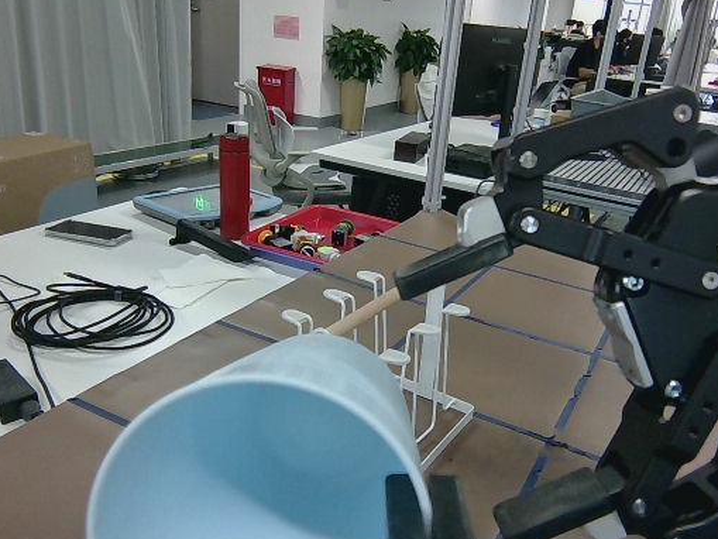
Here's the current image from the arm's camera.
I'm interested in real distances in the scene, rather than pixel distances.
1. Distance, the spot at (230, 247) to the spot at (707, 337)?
1173 mm
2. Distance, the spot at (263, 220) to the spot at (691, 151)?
1364 mm
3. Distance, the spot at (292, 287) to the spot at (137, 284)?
321 mm
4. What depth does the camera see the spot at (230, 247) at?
1309 mm
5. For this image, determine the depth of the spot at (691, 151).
192 mm
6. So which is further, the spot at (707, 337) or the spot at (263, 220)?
The spot at (263, 220)
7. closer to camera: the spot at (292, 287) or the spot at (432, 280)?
The spot at (432, 280)
